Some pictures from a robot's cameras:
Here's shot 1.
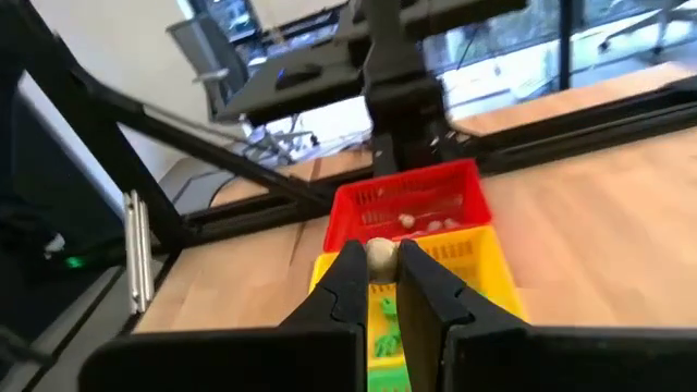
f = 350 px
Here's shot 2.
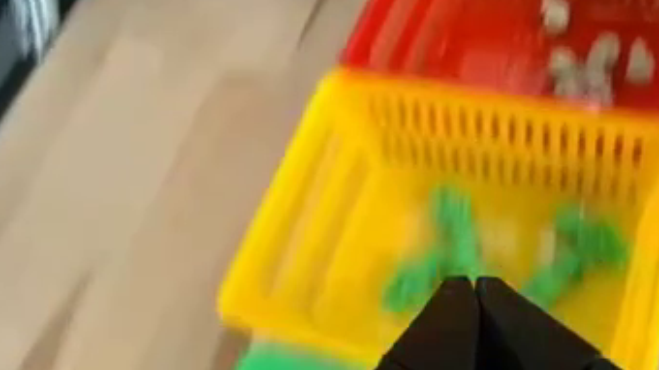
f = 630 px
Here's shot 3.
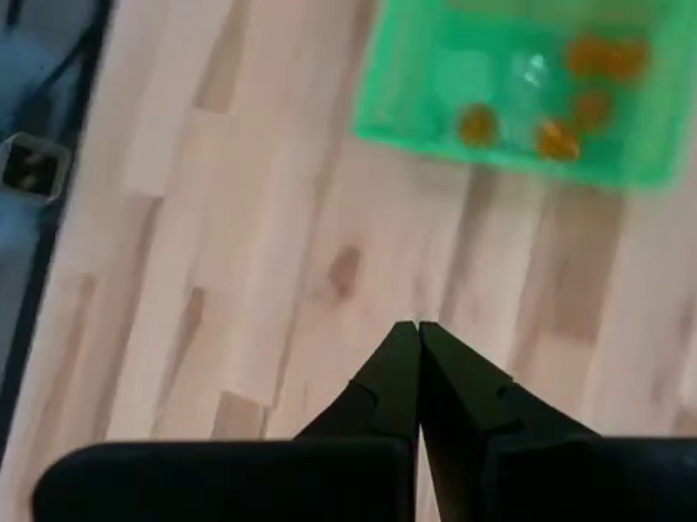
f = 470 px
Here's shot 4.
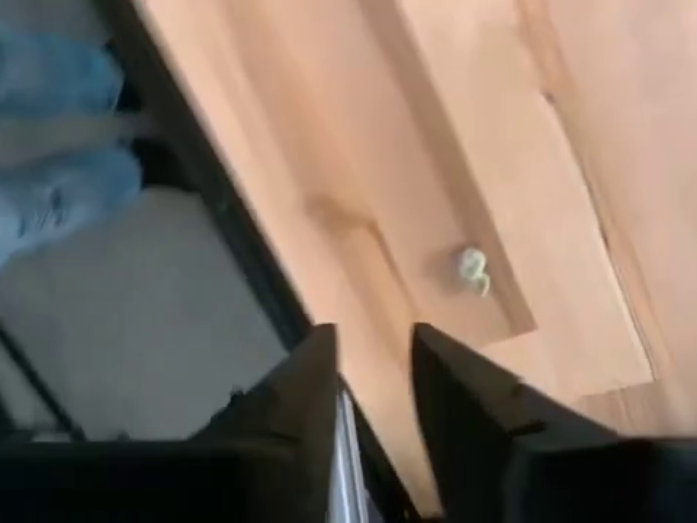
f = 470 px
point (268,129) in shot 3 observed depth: 33 centimeters
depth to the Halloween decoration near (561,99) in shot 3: 26 centimeters
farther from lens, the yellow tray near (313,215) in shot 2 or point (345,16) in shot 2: Point (345,16) in shot 2
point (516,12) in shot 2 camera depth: 32 centimeters
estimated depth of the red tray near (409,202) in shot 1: 41 centimeters
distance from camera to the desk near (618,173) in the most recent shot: 17 centimeters
